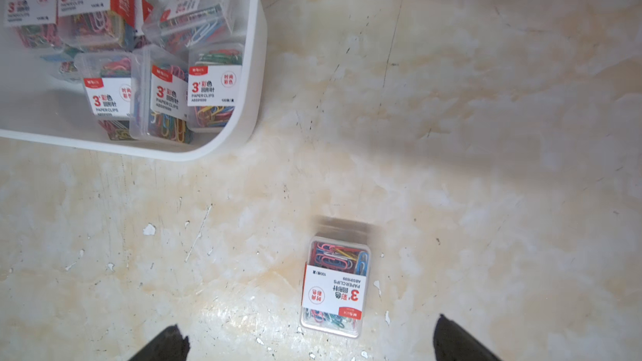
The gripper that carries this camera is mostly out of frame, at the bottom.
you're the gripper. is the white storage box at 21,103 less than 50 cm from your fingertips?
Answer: Yes.
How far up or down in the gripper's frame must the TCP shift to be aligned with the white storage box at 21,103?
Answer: 4.8 cm up.
